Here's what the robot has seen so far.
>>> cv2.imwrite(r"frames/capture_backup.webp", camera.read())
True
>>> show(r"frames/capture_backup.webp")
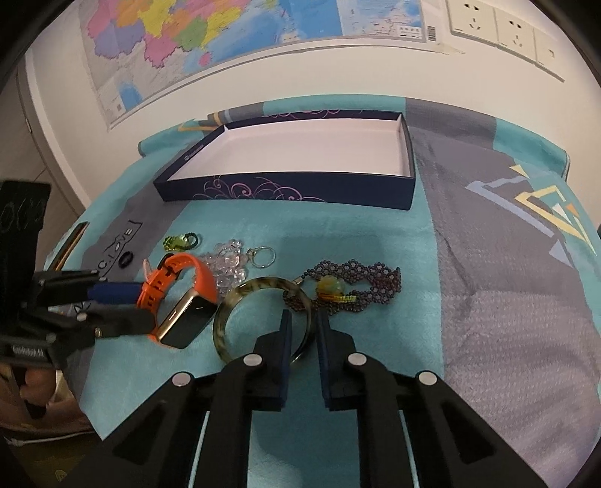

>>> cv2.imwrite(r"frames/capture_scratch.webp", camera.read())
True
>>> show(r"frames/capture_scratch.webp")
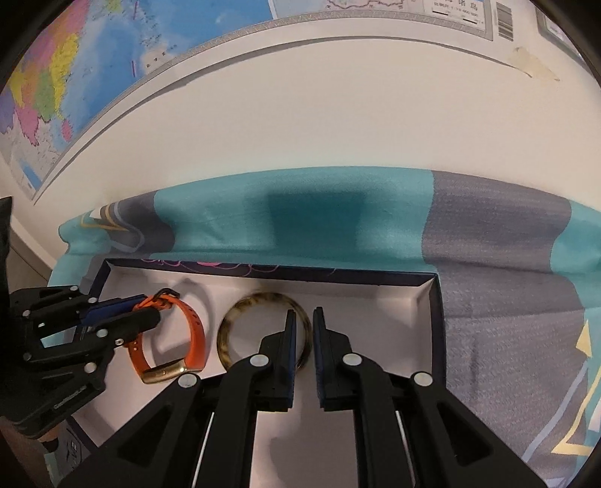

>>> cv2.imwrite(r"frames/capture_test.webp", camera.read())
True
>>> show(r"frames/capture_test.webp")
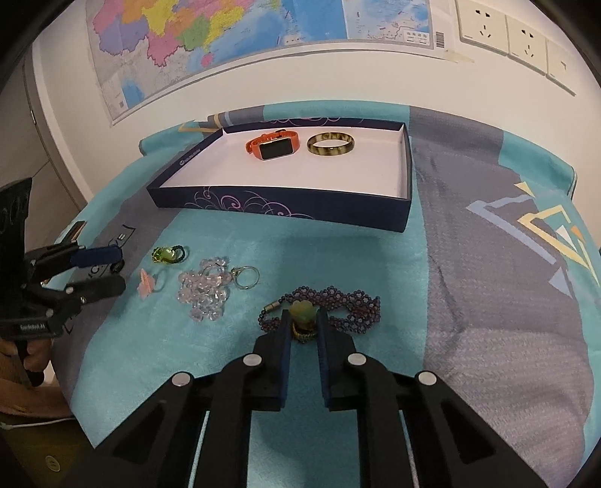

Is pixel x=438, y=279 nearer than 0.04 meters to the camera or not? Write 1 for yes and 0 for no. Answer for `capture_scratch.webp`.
0
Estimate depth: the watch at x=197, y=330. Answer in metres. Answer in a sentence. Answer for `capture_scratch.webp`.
Relative to the camera, the watch at x=197, y=330 sits at a depth of 0.132 meters.
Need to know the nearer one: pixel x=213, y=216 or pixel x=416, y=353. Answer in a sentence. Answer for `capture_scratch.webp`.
For pixel x=213, y=216 versus pixel x=416, y=353, closer to the camera is pixel x=416, y=353.
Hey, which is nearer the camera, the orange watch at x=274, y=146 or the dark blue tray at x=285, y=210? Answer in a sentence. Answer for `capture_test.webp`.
Looking at the orange watch at x=274, y=146 and the dark blue tray at x=285, y=210, what sits nearer the lens is the dark blue tray.
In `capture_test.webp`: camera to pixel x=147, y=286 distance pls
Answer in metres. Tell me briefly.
From the lens, pixel x=147, y=286 is about 0.171 meters away.
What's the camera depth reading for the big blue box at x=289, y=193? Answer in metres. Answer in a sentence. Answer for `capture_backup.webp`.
In camera coordinates, the big blue box at x=289, y=193 has a depth of 0.198 meters.
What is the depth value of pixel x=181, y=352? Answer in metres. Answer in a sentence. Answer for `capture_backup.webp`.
The distance between the camera and pixel x=181, y=352 comes out to 0.127 meters.
